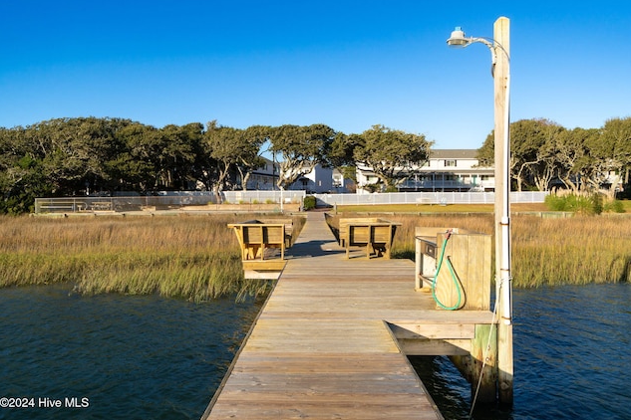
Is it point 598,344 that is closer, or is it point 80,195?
point 598,344

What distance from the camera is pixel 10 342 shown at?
7865mm

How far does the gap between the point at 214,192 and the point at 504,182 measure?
2050 inches

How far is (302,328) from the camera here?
18.4 feet

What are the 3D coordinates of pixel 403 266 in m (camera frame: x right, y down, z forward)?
(2.01, 1.29, 10.18)

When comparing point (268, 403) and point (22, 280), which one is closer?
point (268, 403)

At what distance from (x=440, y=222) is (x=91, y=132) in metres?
38.7

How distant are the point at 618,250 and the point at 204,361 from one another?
15.0 meters

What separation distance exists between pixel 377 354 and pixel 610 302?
8.67 m

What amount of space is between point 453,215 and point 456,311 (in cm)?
2891

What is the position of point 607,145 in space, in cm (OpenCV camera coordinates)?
(3195, -703, 4863)

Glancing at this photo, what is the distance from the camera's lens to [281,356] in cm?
461

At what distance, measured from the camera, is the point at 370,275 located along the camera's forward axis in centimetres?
918

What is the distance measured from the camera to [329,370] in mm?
4220

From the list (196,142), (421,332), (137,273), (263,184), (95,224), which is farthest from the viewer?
(263,184)

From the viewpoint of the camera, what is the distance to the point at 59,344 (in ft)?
25.8

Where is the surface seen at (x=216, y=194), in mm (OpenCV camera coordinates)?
(-11608, -1817, 52475)

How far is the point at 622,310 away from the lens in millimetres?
9870

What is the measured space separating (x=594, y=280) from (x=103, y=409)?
42.0ft

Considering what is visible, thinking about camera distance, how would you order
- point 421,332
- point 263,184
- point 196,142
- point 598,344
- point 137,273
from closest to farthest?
point 421,332 → point 598,344 → point 137,273 → point 196,142 → point 263,184

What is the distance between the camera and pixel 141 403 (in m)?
5.91

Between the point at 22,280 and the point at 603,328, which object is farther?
the point at 22,280

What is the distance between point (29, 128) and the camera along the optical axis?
4806cm
